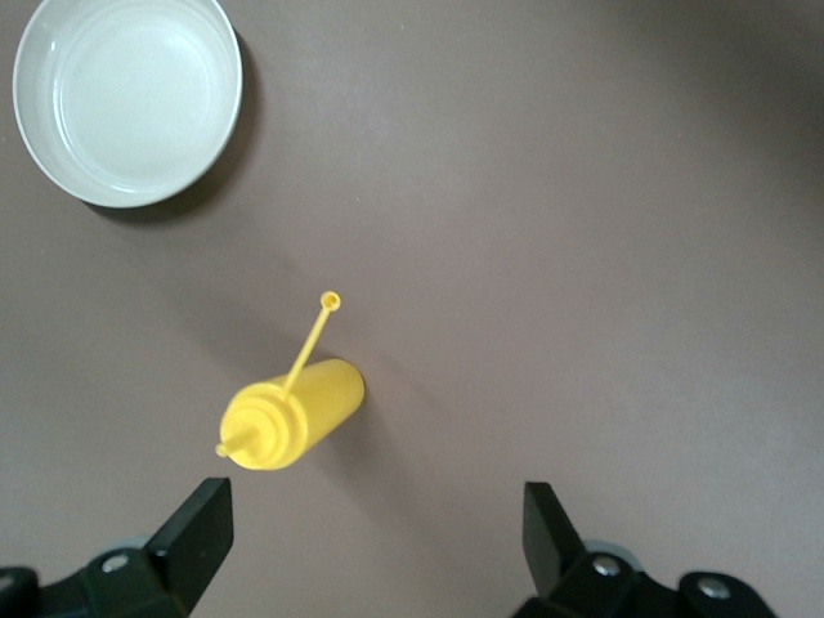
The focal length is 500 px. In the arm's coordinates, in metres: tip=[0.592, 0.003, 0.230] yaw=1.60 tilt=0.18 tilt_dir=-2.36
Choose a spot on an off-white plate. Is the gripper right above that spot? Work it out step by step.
Off-white plate: pixel (126, 84)
Going straight down, the gripper lands at: (434, 390)
Error right in the picture: about -0.257 m
Error up in the picture: about 0.259 m
Picture right, in the arm's axes = (cos(yaw), sin(yaw)) = (cos(1.60), sin(1.60)) = (-0.029, 1.000)
Picture up, in the arm's axes = (-sin(yaw), cos(yaw)) = (-1.000, -0.029)
Move = error right * picture right + error up * picture up = -0.257 * (-0.029, 1.000) + 0.259 * (-1.000, -0.029) = (-0.252, -0.265) m
Target = tip + move = (0.592, 0.003) + (-0.252, -0.265) = (0.340, -0.262) m
Distance to move = sqrt((-0.252)^2 + (-0.265)^2) = 0.366 m
Lined up (within 0.02 m)? 0.366 >= 0.02, so no
